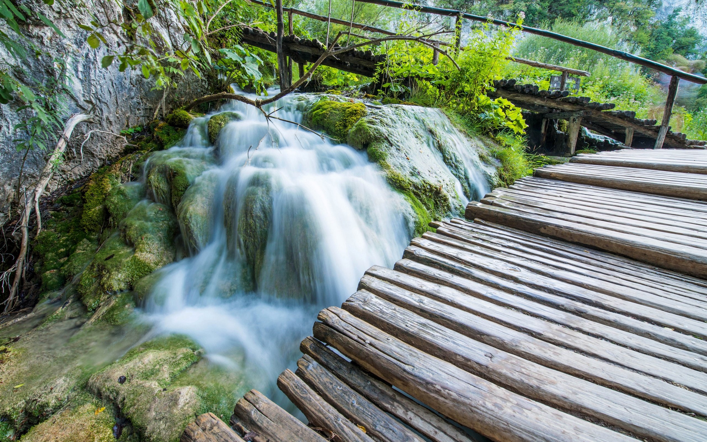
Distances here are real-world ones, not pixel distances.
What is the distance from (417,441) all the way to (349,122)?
4100 mm

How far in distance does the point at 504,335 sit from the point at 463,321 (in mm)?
196

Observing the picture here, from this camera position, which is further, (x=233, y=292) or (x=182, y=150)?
(x=182, y=150)

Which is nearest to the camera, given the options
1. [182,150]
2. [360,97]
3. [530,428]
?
[530,428]

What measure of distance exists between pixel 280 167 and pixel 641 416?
12.0ft

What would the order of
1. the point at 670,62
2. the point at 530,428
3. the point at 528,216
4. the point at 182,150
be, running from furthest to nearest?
the point at 670,62
the point at 182,150
the point at 528,216
the point at 530,428

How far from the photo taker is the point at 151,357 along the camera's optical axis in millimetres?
2068

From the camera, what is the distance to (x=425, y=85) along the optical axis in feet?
19.4

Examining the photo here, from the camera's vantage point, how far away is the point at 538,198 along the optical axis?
3.34 m

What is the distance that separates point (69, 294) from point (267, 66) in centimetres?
755

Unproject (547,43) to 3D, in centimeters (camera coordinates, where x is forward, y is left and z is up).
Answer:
(1717, -1149, 1050)

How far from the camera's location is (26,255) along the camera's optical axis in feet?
10.3

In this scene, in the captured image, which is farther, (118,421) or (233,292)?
(233,292)

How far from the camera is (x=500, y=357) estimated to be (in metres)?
1.31

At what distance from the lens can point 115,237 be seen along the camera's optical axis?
10.4ft

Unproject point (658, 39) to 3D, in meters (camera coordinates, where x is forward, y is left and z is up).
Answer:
(20.66, -21.68, 12.92)

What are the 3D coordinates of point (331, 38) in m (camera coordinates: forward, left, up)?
(10.33, 0.78, 6.48)

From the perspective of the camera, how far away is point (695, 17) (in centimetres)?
2261

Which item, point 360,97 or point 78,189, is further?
point 360,97

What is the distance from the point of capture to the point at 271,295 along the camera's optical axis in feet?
9.31

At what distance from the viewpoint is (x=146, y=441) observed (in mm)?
1596

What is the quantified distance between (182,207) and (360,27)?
6.20m

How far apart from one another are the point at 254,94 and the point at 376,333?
6.50 meters
